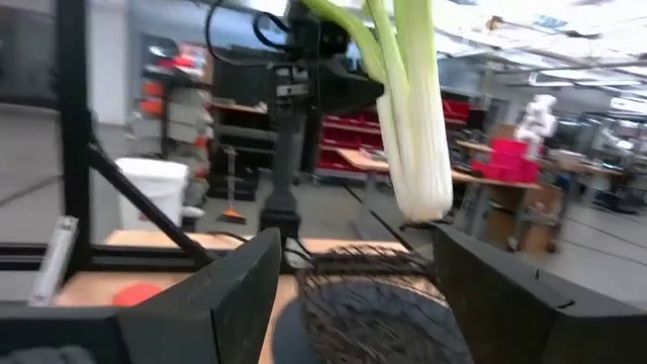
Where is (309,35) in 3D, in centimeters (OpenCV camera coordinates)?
(-1.9, -19.1, 42.3)

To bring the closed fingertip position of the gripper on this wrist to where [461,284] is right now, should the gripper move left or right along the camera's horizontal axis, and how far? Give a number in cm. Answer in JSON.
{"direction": "right", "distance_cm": 2.6}

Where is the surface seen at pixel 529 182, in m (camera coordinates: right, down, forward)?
(1.769, -0.007, 2.802)

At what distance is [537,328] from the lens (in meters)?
0.061

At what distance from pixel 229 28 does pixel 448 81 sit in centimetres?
331.8

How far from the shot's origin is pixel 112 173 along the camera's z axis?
557 millimetres

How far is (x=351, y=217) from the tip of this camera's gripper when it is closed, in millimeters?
3356

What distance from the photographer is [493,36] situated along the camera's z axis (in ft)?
15.244

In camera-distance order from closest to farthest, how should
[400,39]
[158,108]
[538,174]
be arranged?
[400,39]
[158,108]
[538,174]

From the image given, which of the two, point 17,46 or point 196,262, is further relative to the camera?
point 17,46

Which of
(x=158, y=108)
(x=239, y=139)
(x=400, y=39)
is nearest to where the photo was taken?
(x=400, y=39)

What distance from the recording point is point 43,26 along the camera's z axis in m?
4.103

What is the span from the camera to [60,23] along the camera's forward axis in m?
0.479

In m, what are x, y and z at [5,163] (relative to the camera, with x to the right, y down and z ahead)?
(-3.231, -0.203, 3.280)

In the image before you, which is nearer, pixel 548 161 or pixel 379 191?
pixel 548 161

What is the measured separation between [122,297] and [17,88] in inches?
211.50

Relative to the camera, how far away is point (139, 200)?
58.0 cm

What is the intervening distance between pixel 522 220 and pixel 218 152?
3.212m

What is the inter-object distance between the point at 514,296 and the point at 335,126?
4.054 metres

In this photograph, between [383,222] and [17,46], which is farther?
[17,46]

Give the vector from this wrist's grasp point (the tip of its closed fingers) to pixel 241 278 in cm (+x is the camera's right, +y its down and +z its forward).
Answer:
(-2.8, 0.2, -3.9)

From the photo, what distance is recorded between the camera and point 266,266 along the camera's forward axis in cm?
8.7

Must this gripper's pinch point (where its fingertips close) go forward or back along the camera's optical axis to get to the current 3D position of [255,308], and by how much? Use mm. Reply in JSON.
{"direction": "back", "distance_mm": 30}

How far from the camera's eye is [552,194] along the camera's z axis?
3.228m

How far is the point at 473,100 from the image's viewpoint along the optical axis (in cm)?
474.9

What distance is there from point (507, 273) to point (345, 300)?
56.1 cm

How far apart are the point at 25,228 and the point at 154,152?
1001 millimetres
